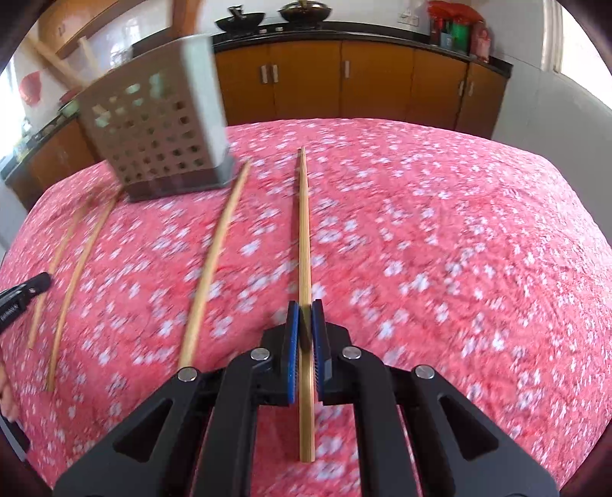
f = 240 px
Query: checking depth order, the surface at column 181, row 347 or the chopstick at column 303, row 229 nearer the camera?
Result: The surface at column 181, row 347, I think.
Query: Check which of the perforated holder at column 160, row 141 and the surface at column 395, row 78 is farther from the camera.
Result: It would be the surface at column 395, row 78.
Query: please estimate depth for the pink flowered cloth at column 459, row 249
In centimeters, please.
Result: Around 14.9 cm.
Query: quick q: the surface at column 311, row 149 farther from cam than the surface at column 231, row 356? True or false?
Result: True.
Query: Based on this photo, what's the distance between the perforated holder at column 160, row 141 and the pink flowered cloth at column 459, row 249 (centimeters)?
Result: approx 25.4 cm
Query: Looking at this photo, is the surface at column 154, row 260 or the surface at column 448, row 151 farther from where the picture was taken?
Result: I think the surface at column 448, row 151.
